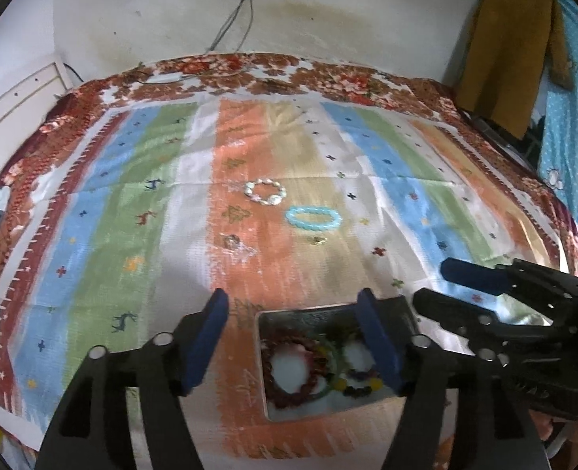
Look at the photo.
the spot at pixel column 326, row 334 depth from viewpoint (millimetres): 234
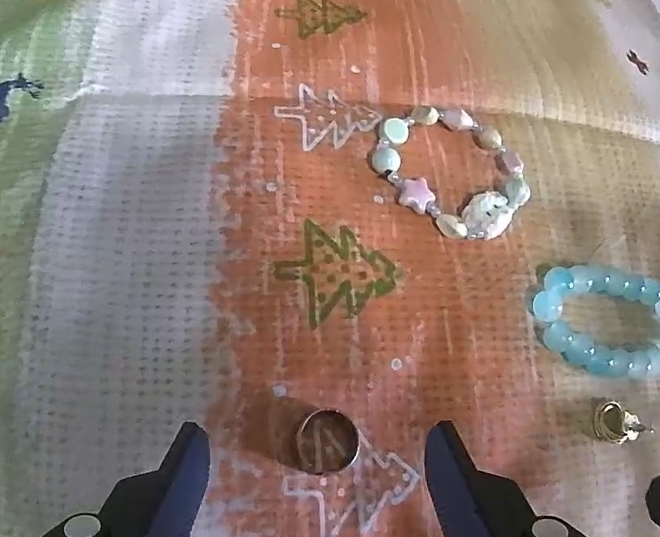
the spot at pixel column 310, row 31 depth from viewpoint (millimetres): 213
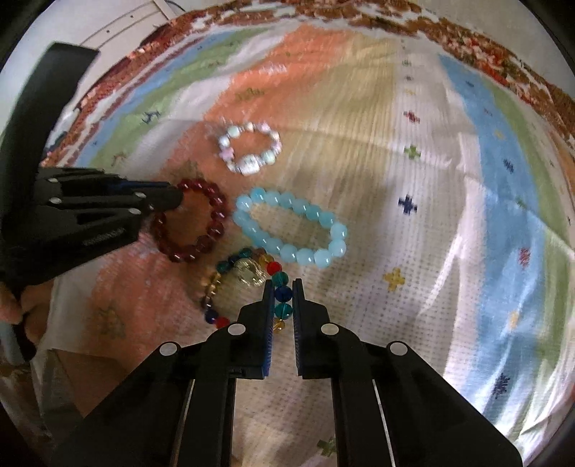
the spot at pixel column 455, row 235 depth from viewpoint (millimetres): 132
